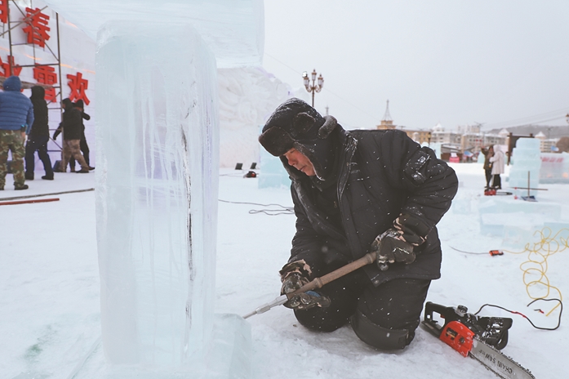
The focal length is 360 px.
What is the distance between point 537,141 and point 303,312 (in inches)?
377

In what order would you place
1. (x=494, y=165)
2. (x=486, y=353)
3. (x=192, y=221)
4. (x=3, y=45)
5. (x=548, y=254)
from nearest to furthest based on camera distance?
(x=192, y=221) → (x=486, y=353) → (x=548, y=254) → (x=3, y=45) → (x=494, y=165)

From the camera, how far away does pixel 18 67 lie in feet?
23.1

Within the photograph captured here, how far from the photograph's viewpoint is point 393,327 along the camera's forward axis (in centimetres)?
154

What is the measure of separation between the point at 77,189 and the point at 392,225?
533cm

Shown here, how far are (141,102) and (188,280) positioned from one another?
1.82 feet

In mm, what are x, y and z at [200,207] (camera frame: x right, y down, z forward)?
(-261, 57, 1109)

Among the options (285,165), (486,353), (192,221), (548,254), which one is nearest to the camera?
(192,221)

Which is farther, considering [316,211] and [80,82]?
[80,82]

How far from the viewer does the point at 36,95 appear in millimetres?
6229

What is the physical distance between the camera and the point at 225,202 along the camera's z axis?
5.50 meters

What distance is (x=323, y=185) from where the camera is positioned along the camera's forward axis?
1764mm

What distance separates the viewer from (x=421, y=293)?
1.63 m

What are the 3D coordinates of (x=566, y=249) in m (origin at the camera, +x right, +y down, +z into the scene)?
(2.62, 0.56, 3.42)

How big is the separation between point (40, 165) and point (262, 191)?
5.64 m

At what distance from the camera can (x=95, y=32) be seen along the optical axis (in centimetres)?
119

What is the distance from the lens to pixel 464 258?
3.19 metres

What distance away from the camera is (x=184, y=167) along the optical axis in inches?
42.1

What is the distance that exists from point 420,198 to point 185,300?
1059mm

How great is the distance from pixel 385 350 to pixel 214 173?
1063 mm

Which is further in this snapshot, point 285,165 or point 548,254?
point 548,254

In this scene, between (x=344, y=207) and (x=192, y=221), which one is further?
(x=344, y=207)

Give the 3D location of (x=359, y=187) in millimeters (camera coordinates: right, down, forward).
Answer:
(343, -9, 1661)
